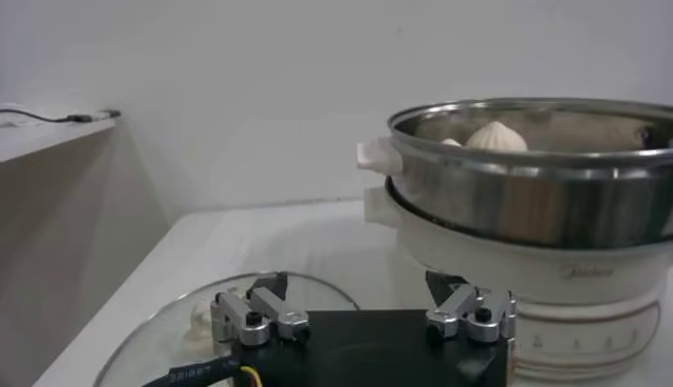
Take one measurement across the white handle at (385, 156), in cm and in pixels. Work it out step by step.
Physical size ~ 4.6 cm
Opposite edges: (357, 156), (401, 156)
Size in the image = 401 - 357 = 44 px
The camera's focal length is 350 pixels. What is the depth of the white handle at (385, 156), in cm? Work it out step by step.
Depth = focal length * physical size / size in the image = 350 * 4.6 / 44 = 36.6 cm
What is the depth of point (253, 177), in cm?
72.1
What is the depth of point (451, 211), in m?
0.293
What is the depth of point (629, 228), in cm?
24.4
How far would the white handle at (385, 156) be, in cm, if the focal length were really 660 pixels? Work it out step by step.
Depth = focal length * physical size / size in the image = 660 * 4.6 / 44 = 69.0 cm
